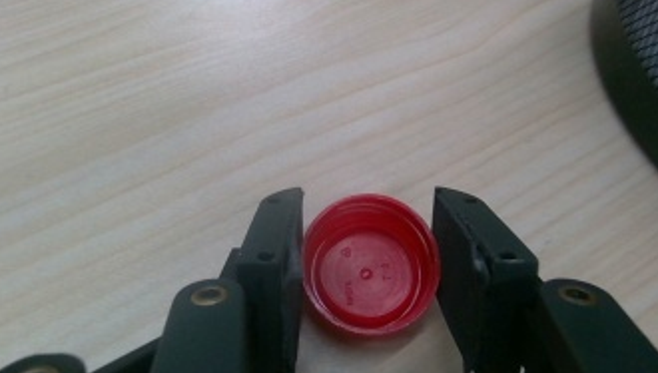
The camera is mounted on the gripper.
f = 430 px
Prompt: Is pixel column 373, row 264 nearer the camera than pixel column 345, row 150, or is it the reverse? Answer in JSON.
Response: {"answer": "pixel column 373, row 264"}

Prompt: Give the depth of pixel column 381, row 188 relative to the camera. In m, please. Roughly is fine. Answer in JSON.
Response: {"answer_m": 0.13}

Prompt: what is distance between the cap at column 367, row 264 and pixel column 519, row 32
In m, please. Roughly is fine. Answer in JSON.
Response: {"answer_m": 0.12}

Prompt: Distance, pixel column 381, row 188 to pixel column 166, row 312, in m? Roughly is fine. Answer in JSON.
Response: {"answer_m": 0.07}

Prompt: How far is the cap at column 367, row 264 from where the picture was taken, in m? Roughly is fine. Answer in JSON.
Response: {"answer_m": 0.09}

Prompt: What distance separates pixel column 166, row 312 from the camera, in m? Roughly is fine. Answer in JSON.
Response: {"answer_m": 0.11}

